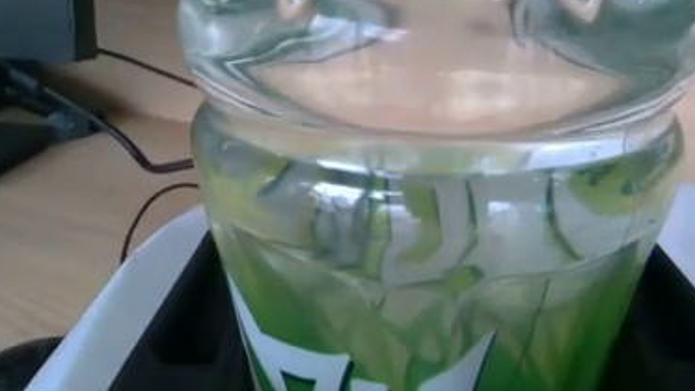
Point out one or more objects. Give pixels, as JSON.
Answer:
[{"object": "bottle", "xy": [444, 242]}]

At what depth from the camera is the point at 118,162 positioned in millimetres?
439

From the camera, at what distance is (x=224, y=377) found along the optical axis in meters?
0.079

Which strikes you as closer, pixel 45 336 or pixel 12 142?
pixel 45 336

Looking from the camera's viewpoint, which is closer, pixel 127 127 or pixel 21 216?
pixel 21 216

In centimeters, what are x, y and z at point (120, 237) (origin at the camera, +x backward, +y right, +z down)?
(-35.5, -12.9, 2.4)

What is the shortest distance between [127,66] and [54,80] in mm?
84

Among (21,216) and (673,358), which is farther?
(21,216)

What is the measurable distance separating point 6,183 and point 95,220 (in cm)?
9.4

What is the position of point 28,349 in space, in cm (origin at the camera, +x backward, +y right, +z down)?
(-23.3, -12.0, 5.8)

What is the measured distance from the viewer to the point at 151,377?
0.079 meters

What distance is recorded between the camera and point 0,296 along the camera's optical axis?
1.011ft

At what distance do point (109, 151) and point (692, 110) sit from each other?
1.267 feet

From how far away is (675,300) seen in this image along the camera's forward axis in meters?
0.086

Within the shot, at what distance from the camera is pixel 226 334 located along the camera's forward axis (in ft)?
0.286

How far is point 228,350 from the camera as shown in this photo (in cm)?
8.4

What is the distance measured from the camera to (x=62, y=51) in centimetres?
30.8

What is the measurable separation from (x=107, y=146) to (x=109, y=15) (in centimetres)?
9.5
